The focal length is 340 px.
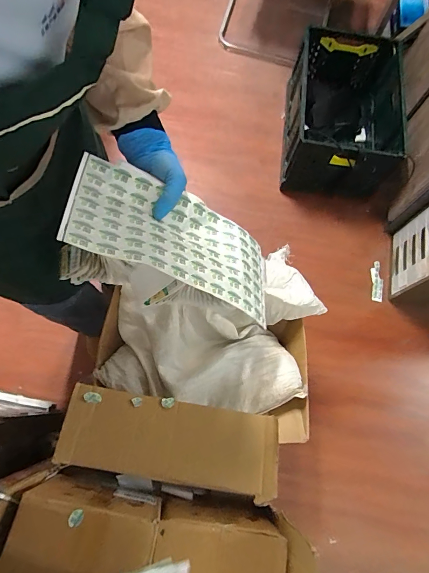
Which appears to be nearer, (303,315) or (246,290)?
(246,290)

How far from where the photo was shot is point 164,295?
620 mm

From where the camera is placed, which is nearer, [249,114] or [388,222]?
[388,222]

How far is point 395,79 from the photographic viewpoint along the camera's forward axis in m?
1.394

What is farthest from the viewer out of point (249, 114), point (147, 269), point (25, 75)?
point (249, 114)

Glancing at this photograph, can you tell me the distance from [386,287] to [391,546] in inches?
34.90

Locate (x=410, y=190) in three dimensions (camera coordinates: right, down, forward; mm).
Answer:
(726, -355, 1299)

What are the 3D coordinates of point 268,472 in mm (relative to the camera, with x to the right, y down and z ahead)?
(101, 349, 635)

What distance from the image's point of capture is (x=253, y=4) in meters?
1.725

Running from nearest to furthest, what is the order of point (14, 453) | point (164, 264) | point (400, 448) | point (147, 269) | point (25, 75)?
point (25, 75) → point (164, 264) → point (147, 269) → point (14, 453) → point (400, 448)

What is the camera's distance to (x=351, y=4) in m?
1.668

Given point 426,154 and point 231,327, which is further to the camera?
point 426,154

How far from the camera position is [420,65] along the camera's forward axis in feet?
4.580

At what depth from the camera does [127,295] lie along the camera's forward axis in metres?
0.905

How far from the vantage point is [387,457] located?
3.753ft

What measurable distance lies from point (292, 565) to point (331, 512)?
685 millimetres

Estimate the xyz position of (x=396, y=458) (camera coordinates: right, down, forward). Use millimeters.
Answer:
(608, 576, 1146)

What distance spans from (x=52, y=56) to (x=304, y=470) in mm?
1289

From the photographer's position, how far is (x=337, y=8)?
1.690 meters

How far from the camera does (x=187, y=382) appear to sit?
82.6 centimetres

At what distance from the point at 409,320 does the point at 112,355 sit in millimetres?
1192

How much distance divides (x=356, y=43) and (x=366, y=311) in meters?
1.063

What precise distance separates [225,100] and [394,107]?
76.4 centimetres
